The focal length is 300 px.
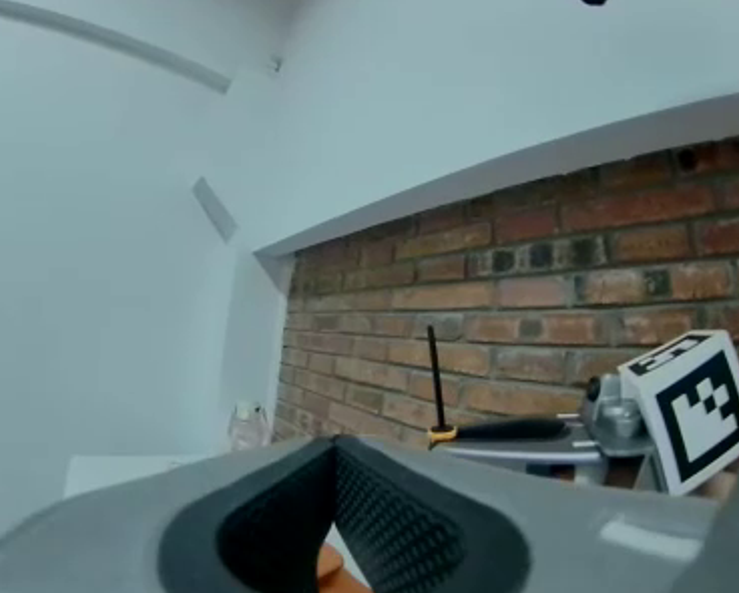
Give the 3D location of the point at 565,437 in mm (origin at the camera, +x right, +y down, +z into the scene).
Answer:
(124, 87, 166)

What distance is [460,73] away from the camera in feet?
1.513

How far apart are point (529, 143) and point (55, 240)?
3.884ft

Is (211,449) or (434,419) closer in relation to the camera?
(434,419)

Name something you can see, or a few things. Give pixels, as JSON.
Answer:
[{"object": "screwdriver", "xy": [432, 376]}]

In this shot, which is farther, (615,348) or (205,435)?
(205,435)

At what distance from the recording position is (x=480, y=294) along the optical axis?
21.44 inches

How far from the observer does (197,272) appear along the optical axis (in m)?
0.960

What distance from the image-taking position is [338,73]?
2.546ft

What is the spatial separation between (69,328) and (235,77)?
42.85 inches

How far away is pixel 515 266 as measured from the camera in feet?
1.664

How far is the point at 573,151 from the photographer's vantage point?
1.186 feet

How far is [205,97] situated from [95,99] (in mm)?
433

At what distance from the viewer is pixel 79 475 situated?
45.7cm

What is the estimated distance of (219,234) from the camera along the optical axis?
1.025 meters

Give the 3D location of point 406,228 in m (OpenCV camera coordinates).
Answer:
(0.089, -0.160, 0.704)

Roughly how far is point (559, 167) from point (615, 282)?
18.8cm
